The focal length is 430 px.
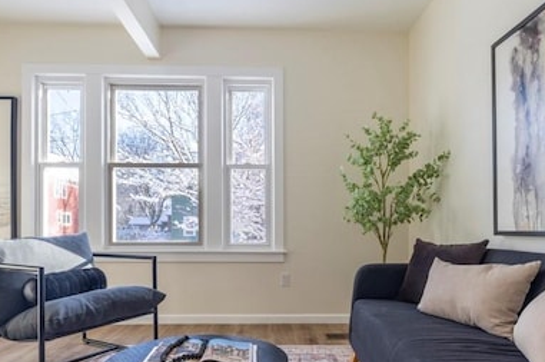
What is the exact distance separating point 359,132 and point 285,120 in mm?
676

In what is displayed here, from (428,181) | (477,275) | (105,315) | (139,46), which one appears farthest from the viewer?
(139,46)

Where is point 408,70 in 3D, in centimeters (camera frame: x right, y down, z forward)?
(125, -99, 401)

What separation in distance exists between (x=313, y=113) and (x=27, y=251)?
246 cm

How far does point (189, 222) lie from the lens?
13.0 ft

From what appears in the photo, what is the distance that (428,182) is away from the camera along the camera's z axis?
3.27 metres

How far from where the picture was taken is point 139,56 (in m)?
4.10

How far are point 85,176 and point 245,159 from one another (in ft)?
4.58

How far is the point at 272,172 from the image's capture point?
155 inches

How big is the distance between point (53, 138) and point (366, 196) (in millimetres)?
2845

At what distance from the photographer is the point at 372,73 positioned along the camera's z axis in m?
4.01

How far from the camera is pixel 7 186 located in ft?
13.0

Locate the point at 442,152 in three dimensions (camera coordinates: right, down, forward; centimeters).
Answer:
(129, -21, 324)

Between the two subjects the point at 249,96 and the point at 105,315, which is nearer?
the point at 105,315

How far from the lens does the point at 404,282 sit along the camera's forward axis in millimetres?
2509

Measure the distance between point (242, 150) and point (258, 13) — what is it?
3.76 feet

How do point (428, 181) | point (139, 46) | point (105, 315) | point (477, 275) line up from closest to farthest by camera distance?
point (477, 275), point (105, 315), point (428, 181), point (139, 46)

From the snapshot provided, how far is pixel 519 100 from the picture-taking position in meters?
2.20

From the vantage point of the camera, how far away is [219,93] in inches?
158

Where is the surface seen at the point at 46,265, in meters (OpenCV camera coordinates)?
(-1.35, 0.52, 2.70)

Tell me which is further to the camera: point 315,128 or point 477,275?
point 315,128

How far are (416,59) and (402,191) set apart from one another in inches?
55.9

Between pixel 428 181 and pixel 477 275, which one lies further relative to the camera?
pixel 428 181
